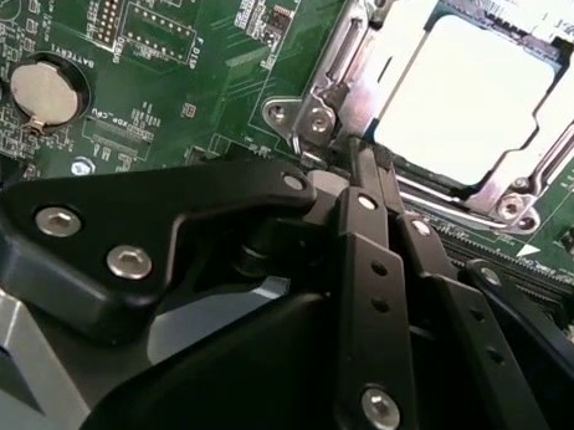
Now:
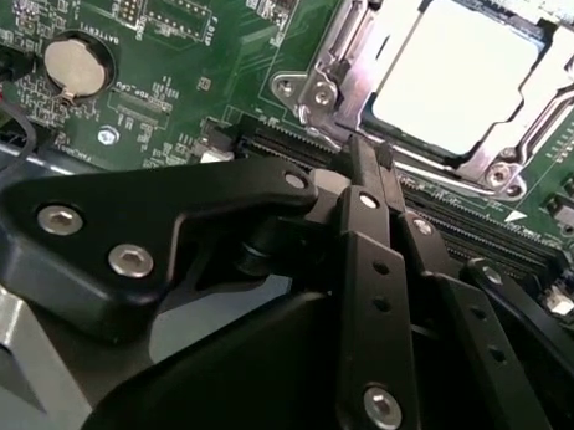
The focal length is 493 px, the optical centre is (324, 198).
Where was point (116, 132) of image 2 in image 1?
[91, 163]
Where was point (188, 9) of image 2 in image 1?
[170, 29]
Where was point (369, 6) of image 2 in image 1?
[370, 25]
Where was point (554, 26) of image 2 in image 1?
[571, 46]
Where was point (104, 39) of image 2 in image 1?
[78, 62]
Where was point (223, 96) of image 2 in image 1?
[209, 124]
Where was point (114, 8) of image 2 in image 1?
[89, 28]
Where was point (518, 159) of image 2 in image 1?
[532, 190]
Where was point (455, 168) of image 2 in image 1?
[463, 199]
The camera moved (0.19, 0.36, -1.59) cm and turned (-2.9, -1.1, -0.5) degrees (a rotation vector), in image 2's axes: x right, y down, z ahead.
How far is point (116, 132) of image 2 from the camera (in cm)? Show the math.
In image 1: (91, 163)
Lens distortion: small
With the camera's turn undone = (91, 163) rotated by (2.9, 1.1, 0.5) degrees = (102, 136)
Disparity in x = 102 - 116 = -14 px
Pixels from centre = 102 - 324 = -222 px
Depth = (focal length * move right - pixels from centre * move ahead) / disparity = (493 * 0.19 - (-222) * (-1.59)) / (-14) = (93.67 - 352.98) / (-14) = -259.31 / (-14) = 18.5 cm
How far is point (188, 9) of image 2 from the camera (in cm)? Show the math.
In image 1: (170, 29)
Lens distortion: small
With the camera's turn undone = (170, 29) rotated by (2.9, 1.1, 0.5) degrees = (179, 0)
Disparity in x = 179 - 188 = -9 px, too small to triangulate
Estimated depth ≈ 15.5 cm
